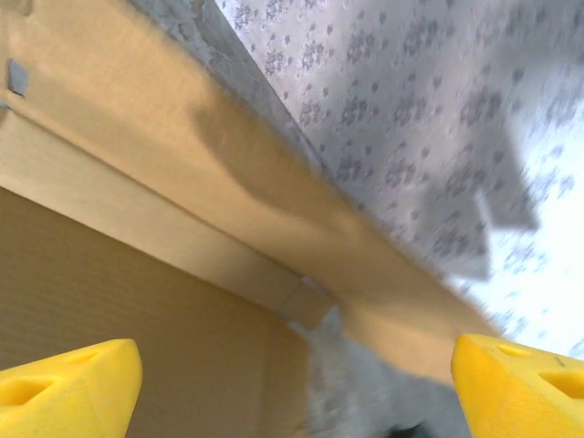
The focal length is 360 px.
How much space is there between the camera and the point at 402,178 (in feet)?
1.626

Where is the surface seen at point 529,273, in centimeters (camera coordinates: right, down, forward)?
(27.6, 6.3, 41.2)

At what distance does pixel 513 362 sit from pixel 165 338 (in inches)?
10.48

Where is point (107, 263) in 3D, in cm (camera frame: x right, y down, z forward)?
(-14.3, 3.4, 27.2)

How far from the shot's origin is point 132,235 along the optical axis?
287 millimetres

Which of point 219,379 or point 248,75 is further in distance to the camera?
point 248,75

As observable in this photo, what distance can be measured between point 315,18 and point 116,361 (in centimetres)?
56.7

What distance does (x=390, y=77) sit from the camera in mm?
474

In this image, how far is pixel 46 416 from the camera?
62 millimetres

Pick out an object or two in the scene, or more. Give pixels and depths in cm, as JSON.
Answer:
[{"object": "box", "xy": [138, 275], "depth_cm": 28.8}]

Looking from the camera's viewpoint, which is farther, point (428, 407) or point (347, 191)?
point (347, 191)

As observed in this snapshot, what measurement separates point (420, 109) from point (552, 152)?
156 mm

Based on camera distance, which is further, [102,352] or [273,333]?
[273,333]

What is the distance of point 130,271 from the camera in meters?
0.284

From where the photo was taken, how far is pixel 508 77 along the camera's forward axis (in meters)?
0.382

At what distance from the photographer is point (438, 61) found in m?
0.427

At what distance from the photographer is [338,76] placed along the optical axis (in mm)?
529

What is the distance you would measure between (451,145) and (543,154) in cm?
9.8
